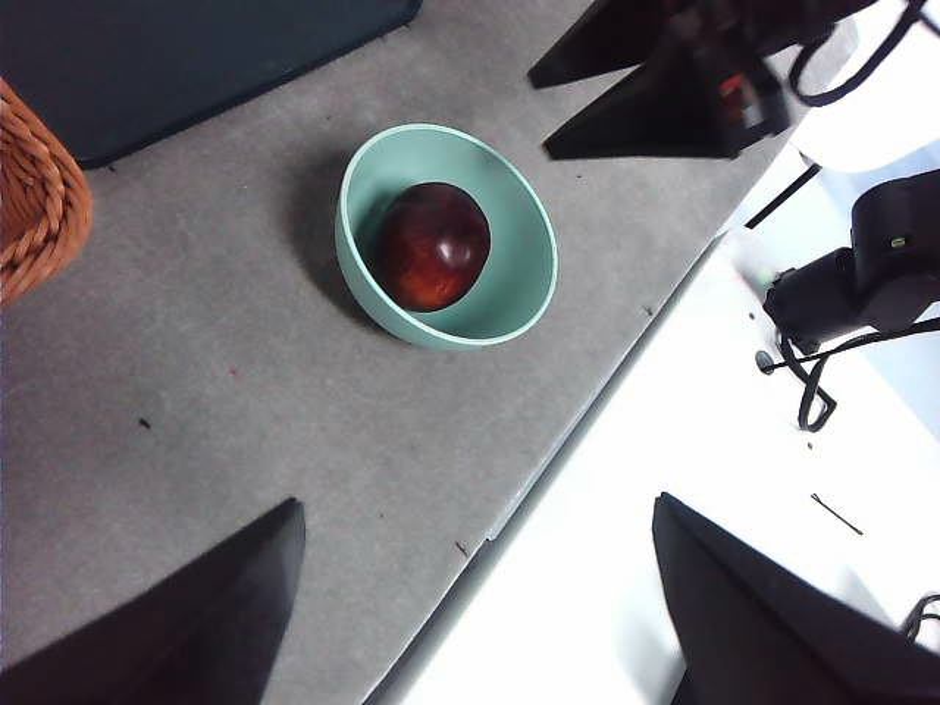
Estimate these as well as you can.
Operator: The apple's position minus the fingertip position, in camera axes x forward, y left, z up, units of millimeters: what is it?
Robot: [196, 24, 85]
